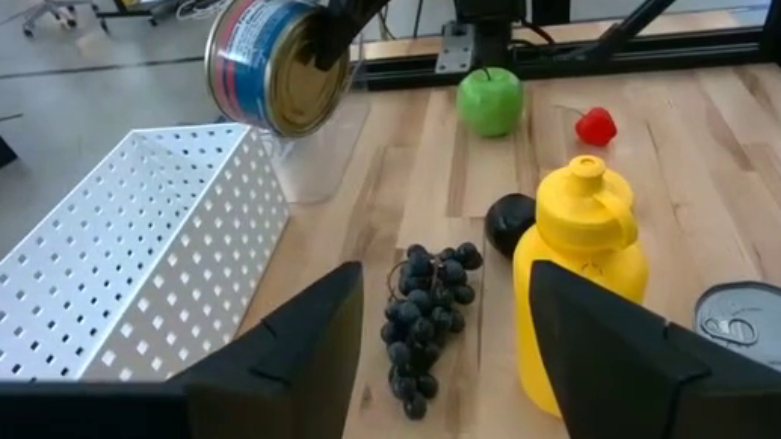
**With equal real widths, which would appear wider in the image: the yellow bottle at pixel (583, 234) or the green apple?**
The yellow bottle.

**In a list sorted by increasing x-coordinate, would an object exactly at the image centre come before or after the yellow bottle at pixel (583, 234)?**
Before.

**Suppose the picture is drawn on a screen starting at its bottom row. Which shows up first, the green apple or the yellow bottle at pixel (583, 234)?**
The yellow bottle.

**Is it false that the yellow bottle at pixel (583, 234) sits left of the photo's centre?**
Yes.

**Towing the yellow bottle at pixel (583, 234) and the green apple away from the lens together, is the yellow bottle at pixel (583, 234) the trailing one?**
Yes.

